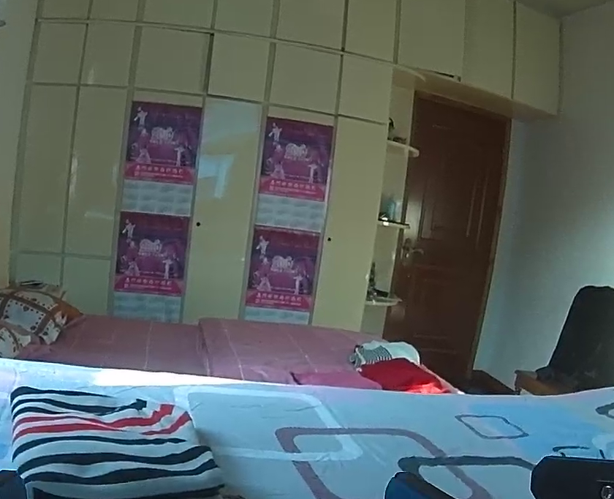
The camera sees the folded striped garment at <113, 451> at a depth of 54 centimetres.
The z-distance from the camera to the surface at <331, 394> is 98 centimetres.
The surface at <485, 228> appears at a camera distance of 405 centimetres.
Going straight from the folded striped garment at <113, 451> to the surface at <331, 394> covers 51 centimetres.
Of the pair the surface at <124, 179> and the surface at <365, 399>, the one farther out is the surface at <124, 179>.
In this image, the depth of the surface at <447, 47> is roughly 325 centimetres.
In this image, the depth of the surface at <129, 136> is roughly 286 centimetres.
